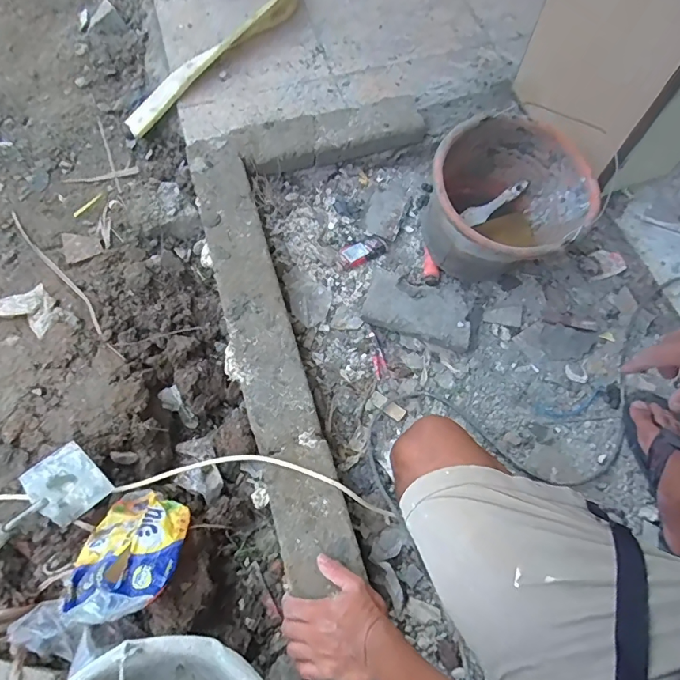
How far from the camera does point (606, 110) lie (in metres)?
0.994

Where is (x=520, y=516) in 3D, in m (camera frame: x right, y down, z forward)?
(0.189, 0.185, 0.483)

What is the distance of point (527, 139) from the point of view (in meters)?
0.798

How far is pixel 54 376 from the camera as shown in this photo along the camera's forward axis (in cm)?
77.2

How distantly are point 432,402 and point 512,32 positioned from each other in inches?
36.43

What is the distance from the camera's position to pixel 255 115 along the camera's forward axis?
102.3 cm

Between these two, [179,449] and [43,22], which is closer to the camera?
[179,449]

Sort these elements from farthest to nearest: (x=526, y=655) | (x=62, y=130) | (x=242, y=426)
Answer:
1. (x=62, y=130)
2. (x=242, y=426)
3. (x=526, y=655)

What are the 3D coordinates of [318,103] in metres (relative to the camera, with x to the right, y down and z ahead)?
(-0.049, -0.528, 1.030)

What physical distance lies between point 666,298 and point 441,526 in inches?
25.18

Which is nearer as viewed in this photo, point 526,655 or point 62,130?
point 526,655

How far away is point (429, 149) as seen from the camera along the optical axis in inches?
38.65

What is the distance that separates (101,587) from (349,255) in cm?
65.9

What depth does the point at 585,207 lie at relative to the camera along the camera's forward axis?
77.6 cm

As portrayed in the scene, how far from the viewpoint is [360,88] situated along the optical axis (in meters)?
1.044

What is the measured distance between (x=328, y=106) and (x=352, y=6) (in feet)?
1.093

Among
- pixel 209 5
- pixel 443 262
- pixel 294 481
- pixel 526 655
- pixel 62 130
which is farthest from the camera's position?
pixel 209 5

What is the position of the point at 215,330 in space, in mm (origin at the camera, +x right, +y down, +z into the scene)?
(-231, -17, 855)

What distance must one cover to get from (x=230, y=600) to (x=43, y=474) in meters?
0.339

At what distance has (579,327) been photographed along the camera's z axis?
2.769 ft

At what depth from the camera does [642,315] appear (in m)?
0.851

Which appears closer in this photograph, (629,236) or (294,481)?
(294,481)

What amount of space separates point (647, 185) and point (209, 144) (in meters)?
0.835
